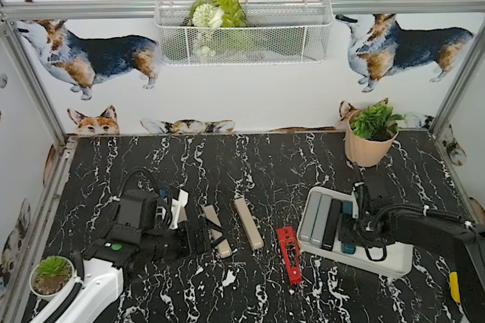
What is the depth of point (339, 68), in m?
1.114
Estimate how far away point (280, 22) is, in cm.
95.7
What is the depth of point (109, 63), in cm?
108.1
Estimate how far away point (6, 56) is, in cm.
99.4
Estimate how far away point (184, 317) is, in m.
0.881
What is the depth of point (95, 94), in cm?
115.9
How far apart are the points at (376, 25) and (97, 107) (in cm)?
81.4
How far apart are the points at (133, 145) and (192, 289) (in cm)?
50.7
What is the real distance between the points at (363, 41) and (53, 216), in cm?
95.1
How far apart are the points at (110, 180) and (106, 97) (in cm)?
24.3
